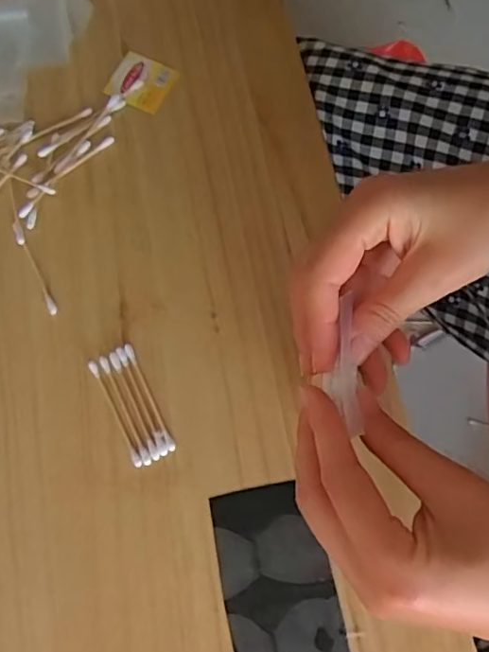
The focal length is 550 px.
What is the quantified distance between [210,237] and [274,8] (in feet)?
0.687

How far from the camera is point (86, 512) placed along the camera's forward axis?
329mm

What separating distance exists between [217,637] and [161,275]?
0.216 metres

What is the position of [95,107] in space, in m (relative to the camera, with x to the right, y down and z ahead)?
(-0.108, -0.158, 0.396)

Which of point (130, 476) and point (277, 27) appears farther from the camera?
point (277, 27)

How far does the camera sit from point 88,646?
12.25 inches

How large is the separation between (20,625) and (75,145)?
305 mm

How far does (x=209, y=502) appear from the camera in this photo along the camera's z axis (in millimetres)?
325

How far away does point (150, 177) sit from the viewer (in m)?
0.382

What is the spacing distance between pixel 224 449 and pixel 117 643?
120 millimetres

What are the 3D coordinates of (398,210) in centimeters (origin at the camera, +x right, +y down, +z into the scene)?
(6.8, -5.1, 24.2)

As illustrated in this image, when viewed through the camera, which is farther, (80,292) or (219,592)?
(80,292)

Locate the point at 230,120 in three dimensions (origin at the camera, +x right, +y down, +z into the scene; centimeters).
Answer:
(-1.0, -14.7, 39.3)

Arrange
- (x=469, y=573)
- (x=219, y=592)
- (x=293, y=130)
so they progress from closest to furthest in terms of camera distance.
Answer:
(x=469, y=573), (x=219, y=592), (x=293, y=130)

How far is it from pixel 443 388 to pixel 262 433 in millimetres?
623

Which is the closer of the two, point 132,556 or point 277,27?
point 132,556

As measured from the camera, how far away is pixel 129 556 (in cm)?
32.1

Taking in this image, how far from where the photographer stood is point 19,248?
0.366m

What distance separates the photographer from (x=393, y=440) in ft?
0.798

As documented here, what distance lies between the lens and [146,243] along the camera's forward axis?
1.216 feet

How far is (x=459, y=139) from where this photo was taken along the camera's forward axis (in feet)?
1.233

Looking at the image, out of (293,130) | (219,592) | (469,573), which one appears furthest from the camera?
(293,130)

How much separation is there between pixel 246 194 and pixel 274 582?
243 mm
